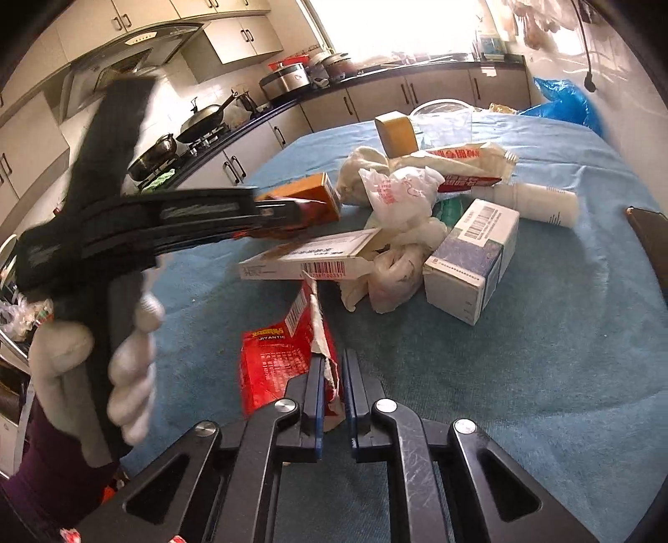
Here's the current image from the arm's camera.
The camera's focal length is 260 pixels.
camera-nearest of the bright red packet at (x=275, y=359) and the spot at (x=268, y=175) = bright red packet at (x=275, y=359)
camera-nearest of the spot at (x=439, y=142) and the white bag at (x=397, y=196) = white bag at (x=397, y=196)
camera-nearest of the spot at (x=528, y=297) and the spot at (x=360, y=392) = spot at (x=360, y=392)
camera-nearest of the spot at (x=321, y=99) and the barcode box at (x=471, y=259) = barcode box at (x=471, y=259)
camera-nearest of the spot at (x=165, y=435) and the spot at (x=471, y=285) = spot at (x=471, y=285)
